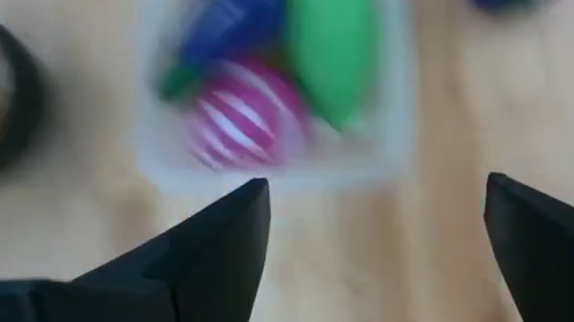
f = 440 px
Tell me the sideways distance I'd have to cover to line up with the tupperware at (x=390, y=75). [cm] From here, 2.1 centimetres to the right.
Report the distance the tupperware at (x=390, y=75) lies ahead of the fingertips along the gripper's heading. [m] 0.142 metres ahead.
